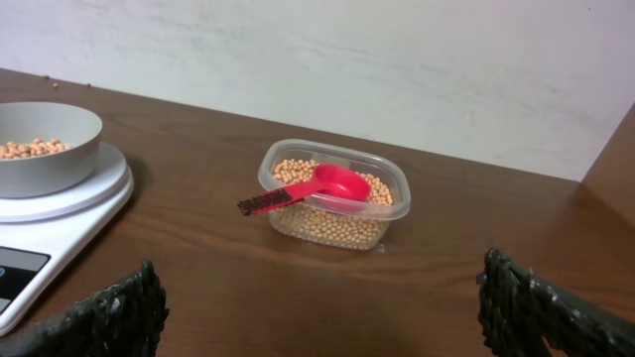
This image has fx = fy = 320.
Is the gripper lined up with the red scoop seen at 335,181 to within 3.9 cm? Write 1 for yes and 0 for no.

0

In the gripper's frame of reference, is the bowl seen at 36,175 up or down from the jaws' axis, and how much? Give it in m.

0.035 m down

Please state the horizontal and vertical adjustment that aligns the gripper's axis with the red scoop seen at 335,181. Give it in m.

0.022 m right, 0.080 m down

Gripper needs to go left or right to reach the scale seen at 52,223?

left

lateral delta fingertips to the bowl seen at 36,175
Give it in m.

0.226 m left

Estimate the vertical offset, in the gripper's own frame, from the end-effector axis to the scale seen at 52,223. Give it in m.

0.080 m down

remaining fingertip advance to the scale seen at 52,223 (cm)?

16.0 cm

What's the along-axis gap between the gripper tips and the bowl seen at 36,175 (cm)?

16.2 cm

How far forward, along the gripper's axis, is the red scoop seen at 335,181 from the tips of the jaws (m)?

0.246 m

